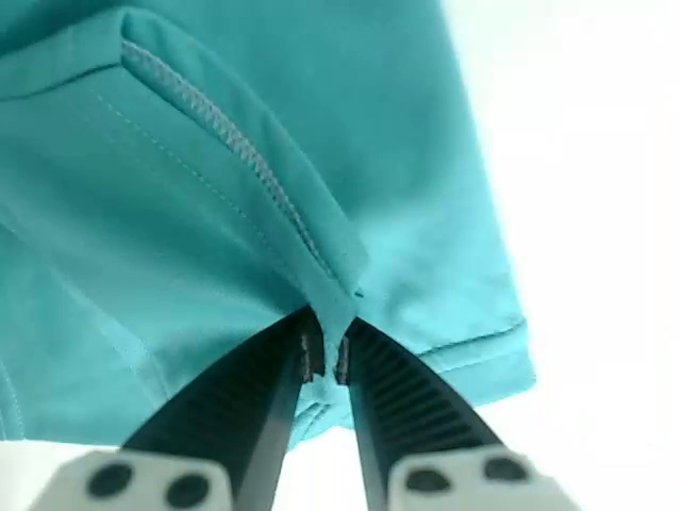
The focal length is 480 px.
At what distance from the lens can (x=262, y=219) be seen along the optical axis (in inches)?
5.55

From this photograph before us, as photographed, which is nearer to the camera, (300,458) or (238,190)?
(238,190)

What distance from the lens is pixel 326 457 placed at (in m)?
0.200

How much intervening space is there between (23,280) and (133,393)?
0.177 feet

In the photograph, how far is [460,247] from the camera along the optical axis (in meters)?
0.151

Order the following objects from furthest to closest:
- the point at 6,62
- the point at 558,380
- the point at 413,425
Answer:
1. the point at 558,380
2. the point at 6,62
3. the point at 413,425

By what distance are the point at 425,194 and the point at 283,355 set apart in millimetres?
62

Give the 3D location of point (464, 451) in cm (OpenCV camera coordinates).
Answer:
(1.9, 3.4, 8.3)

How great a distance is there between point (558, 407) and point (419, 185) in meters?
0.115

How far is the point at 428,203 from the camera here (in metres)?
0.142

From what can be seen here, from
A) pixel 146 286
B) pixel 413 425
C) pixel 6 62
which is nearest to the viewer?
pixel 413 425

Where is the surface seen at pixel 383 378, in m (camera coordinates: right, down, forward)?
(0.007, 0.027, 0.106)

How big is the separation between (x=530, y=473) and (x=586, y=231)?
0.111 meters

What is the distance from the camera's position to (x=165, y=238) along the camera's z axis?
144 mm

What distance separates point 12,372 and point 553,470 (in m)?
0.216

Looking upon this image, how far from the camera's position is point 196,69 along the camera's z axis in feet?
0.419

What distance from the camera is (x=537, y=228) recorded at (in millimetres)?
162

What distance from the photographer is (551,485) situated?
2.82 inches

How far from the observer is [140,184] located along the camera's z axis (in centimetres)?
14.0

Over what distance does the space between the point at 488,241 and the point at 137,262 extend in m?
0.110

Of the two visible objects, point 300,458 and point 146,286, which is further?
point 300,458

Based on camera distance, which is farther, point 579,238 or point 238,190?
point 579,238

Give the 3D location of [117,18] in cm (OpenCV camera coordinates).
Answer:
(-5.9, -6.0, 12.2)
